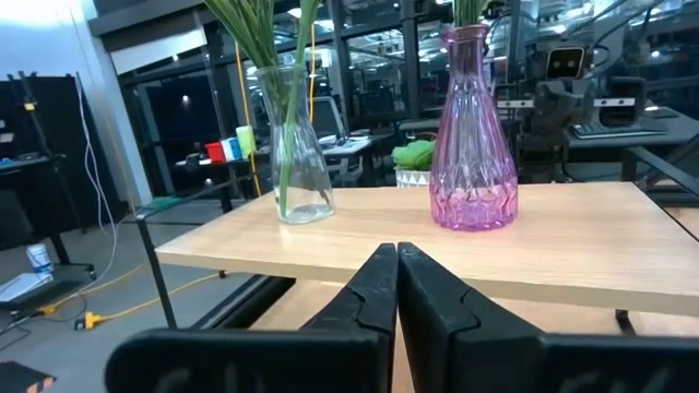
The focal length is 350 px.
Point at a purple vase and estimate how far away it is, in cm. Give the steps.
Location: (474, 174)
Opposite edges: (473, 25), (473, 229)
Size in pixels = 229 − 25 = 204 px
Physical size ≈ 14.6 cm
Depth = focal length × physical size ÷ size in pixels = 350 × 14.6 ÷ 204 = 25.0 cm
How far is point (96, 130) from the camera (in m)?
3.786
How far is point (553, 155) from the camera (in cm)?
65.2
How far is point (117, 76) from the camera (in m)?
4.109
